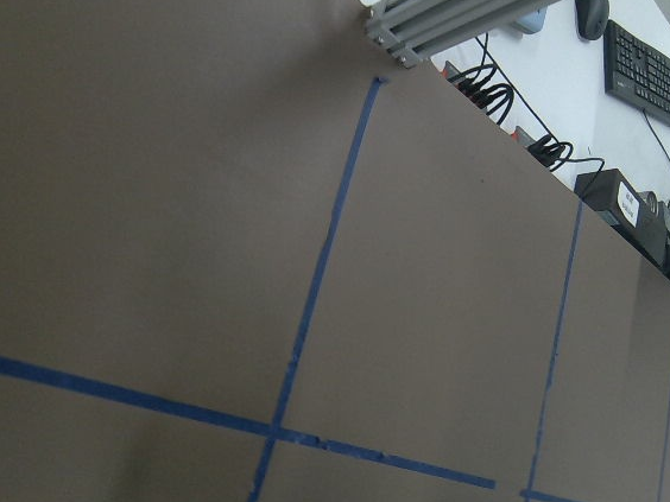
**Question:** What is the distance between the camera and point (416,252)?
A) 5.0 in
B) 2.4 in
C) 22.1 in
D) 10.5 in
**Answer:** C

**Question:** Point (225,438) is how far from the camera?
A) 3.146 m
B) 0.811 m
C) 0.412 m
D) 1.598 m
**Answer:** C

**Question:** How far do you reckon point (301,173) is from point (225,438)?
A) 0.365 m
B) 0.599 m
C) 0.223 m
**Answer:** C

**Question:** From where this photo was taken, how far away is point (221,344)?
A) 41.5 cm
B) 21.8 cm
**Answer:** A

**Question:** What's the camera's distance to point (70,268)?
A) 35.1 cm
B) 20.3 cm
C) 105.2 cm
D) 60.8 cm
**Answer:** A

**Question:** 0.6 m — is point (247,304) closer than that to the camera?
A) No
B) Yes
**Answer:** B

